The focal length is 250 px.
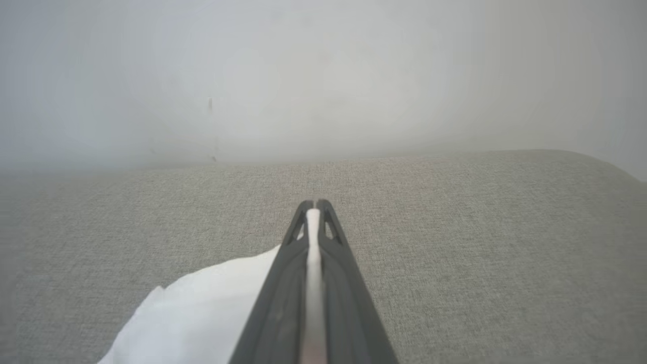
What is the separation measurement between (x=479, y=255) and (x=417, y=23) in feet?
0.832

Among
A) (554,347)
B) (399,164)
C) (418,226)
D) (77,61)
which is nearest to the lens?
(554,347)

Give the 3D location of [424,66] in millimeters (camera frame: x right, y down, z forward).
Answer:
(121, -161, 295)

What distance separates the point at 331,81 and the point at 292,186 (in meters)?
0.178

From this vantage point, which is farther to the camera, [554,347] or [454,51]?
[454,51]

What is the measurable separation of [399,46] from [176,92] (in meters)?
0.279

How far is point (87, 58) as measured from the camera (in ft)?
0.906

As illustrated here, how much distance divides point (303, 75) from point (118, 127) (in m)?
0.274

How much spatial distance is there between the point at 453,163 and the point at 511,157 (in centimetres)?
5.5

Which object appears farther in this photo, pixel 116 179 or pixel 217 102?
pixel 217 102

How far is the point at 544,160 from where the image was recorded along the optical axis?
210 millimetres

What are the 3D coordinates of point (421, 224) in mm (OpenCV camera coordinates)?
(64, 16, 162)

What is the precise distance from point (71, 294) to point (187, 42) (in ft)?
0.881

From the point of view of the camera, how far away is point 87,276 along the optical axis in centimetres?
14.8

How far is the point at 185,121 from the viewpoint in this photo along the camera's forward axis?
0.339 m

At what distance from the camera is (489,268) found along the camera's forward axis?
0.139 meters

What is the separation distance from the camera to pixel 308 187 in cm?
19.6

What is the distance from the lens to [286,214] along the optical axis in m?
0.176

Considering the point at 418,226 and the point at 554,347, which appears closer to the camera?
the point at 554,347

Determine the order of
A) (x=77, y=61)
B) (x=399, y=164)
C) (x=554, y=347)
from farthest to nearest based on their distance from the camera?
1. (x=77, y=61)
2. (x=399, y=164)
3. (x=554, y=347)

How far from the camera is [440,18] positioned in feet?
0.851

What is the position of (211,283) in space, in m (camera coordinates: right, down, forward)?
(-0.066, 0.049, 0.143)

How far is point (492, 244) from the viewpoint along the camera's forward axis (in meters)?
0.149
